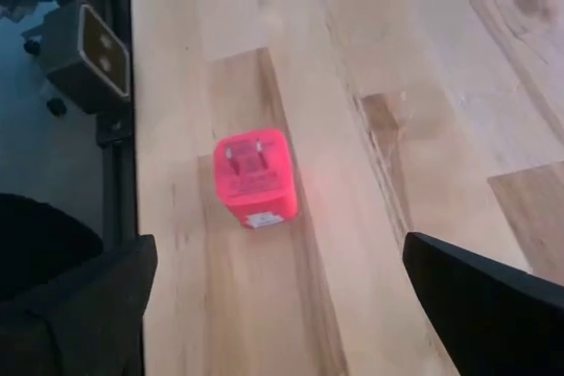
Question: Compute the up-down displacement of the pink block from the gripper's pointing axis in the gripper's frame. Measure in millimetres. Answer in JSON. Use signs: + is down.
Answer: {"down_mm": -7}

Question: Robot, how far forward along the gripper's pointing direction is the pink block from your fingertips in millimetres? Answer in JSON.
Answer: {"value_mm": 41}

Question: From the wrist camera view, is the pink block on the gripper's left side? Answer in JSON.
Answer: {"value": true}

